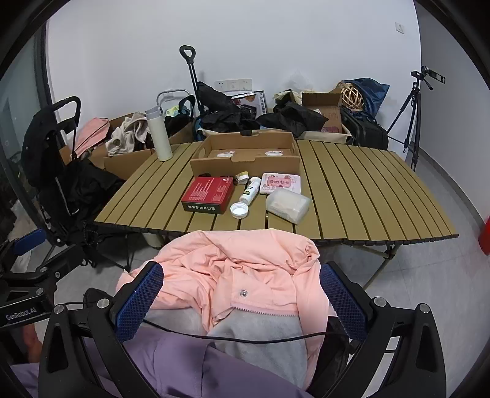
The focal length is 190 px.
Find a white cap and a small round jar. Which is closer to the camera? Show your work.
White cap: pixel (239, 210), depth ≈ 42.5 cm
Small round jar: pixel (241, 177), depth ≈ 50.0 cm
Depths: 42.5 < 50.0
Closer to the camera: white cap
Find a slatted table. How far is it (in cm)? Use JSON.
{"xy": [352, 190], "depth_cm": 46.5}
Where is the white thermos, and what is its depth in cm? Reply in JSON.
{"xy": [158, 134], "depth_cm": 62.5}
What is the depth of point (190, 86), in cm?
109.4
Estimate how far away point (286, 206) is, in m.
0.389
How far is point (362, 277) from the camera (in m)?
0.730
